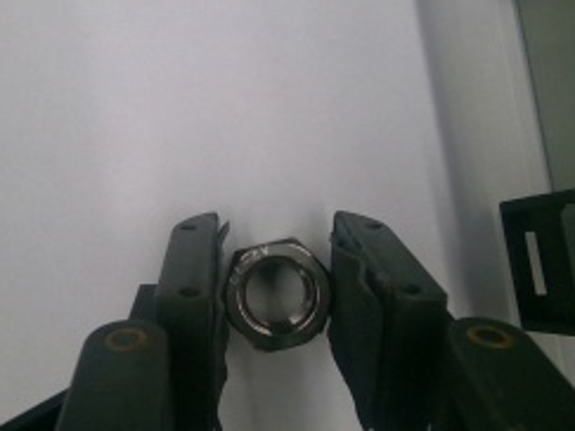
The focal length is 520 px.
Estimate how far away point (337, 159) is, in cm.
11.3
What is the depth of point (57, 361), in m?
0.11
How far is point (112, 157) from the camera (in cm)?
11.3
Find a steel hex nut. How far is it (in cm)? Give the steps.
Position in the image: (270, 259)
Edges: (264, 244), (290, 347)
Span in the image = sqrt((290 - 264)^2 + (347 - 244)^2) = 106 px
Actual span ≈ 1.8 cm
Depth = focal length * actual span / span in the image = 520 * 1.8 / 106 = 8.8 cm
